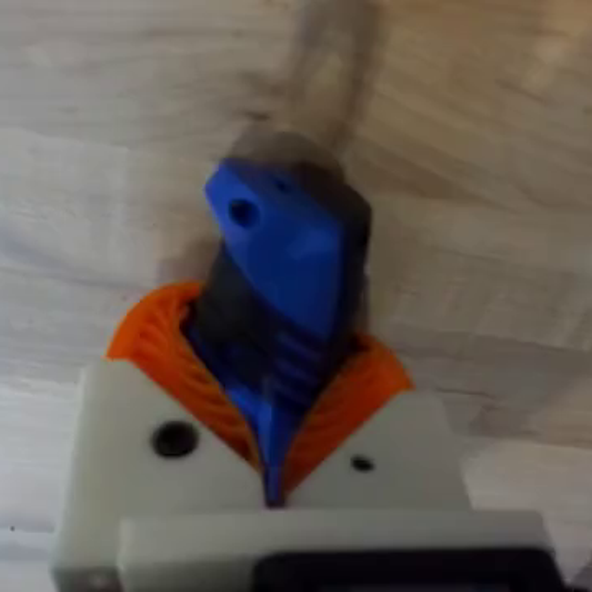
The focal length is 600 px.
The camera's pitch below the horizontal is 57°.
